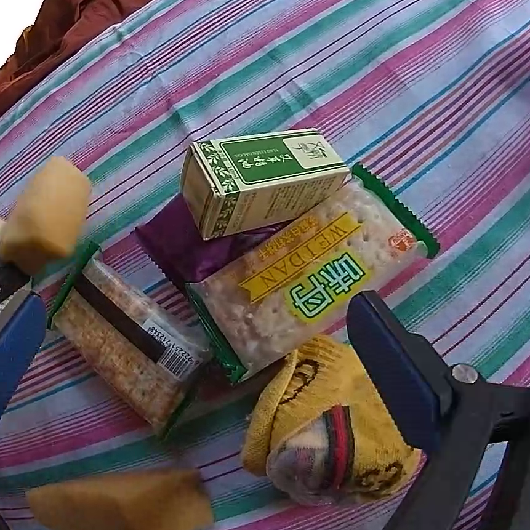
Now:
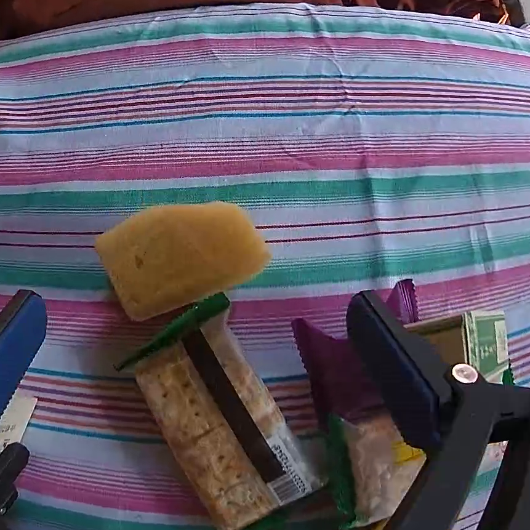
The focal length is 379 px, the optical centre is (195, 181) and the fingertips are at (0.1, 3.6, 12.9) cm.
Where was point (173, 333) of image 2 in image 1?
[69, 286]
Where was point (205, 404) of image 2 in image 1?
[96, 319]
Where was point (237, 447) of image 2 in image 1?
[125, 341]
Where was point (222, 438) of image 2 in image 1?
[113, 339]
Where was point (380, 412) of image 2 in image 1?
[218, 263]
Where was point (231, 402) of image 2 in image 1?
[111, 310]
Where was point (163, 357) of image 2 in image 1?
[65, 303]
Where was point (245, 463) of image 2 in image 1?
[136, 353]
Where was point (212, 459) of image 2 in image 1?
[114, 359]
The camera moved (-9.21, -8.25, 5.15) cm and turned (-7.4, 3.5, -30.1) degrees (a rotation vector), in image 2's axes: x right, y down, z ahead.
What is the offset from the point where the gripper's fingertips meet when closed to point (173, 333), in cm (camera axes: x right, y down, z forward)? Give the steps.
Match in image 1: (69, 286)
Lens distortion: significant, but it mostly cancels in the depth
Corrected for the turn = (69, 286) rotated by (7.4, -3.5, 30.1) degrees = (22, 156)
Parallax in y = 156 - 333 = -177 px
Pixels from centre = 156 - 181 = -25 px
Depth = (focal length * move down - pixels from centre * move ahead) / parallax = (379 * (-8.25) - (-25) * 5.15) / (-177) = (-3126.75 - (-128.75)) / (-177) = -2998 / (-177) = 16.9 cm
Right of the camera: about -1.0 cm
Down from the camera: about 7.2 cm
Offset = (right, down, depth) - fingertips = (-1.0, 7.2, 16.9) - (0.1, 3.6, 12.9) = (-1.1, 3.6, 4.0) cm
Between the fingers? no
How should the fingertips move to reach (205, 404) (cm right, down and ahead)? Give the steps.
Match in image 1: (96, 319)
Lens distortion: too large to triangulate
Depth by eye: about 13.9 cm
Right of the camera: about 0.4 cm
Down from the camera: about 9.3 cm
Offset = (right, down, depth) - fingertips = (0.4, 9.3, 13.9) - (0.1, 3.6, 12.9) = (0.3, 5.7, 1.0) cm
Between the fingers? no
